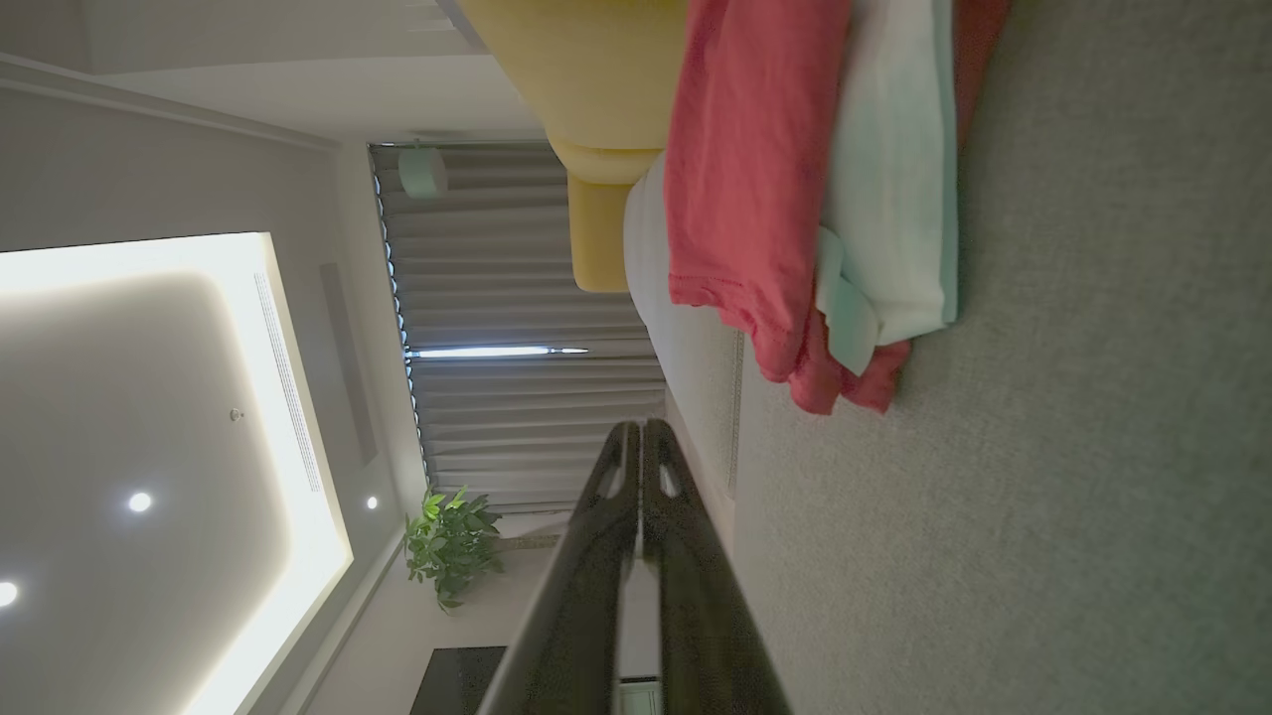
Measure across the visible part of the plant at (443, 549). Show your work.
Physical size ≈ 56.1 cm
Edges: (411, 552), (494, 545)
Apparent size = √((494 - 411)² + (552 - 545)²) = 83 px
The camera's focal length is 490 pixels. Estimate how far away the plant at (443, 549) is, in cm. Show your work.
Distance from the camera = focal length × physical size / apparent size = 490 × 56.1 / 83 = 331.2 cm
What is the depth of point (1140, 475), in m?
0.102
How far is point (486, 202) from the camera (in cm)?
348.0
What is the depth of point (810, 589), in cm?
26.1
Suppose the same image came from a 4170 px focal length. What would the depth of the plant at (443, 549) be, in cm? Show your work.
Distance from the camera = focal length × physical size / apparent size = 4170 × 56.1 / 83 = 2818.5 cm
